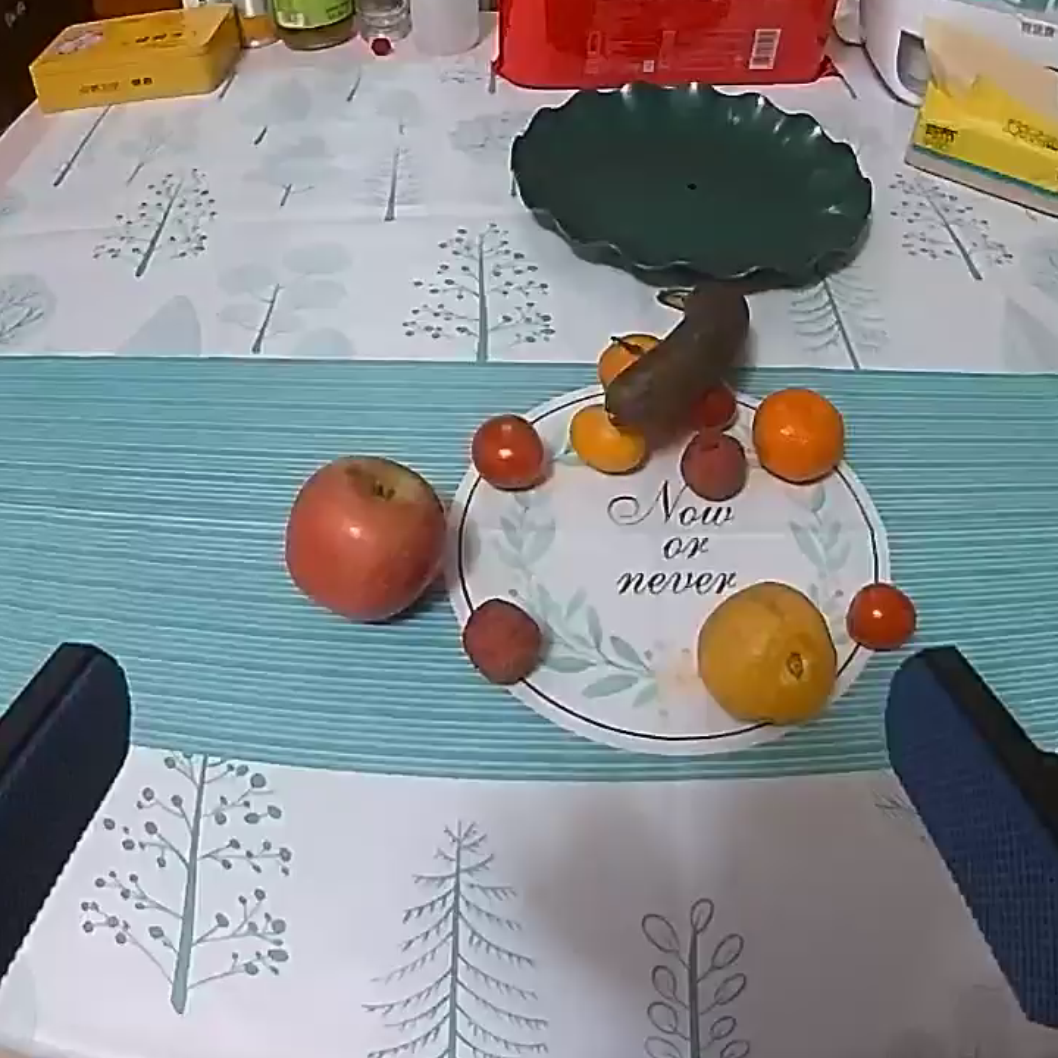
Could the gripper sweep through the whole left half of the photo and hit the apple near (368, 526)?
yes
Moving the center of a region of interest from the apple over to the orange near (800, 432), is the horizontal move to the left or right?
right
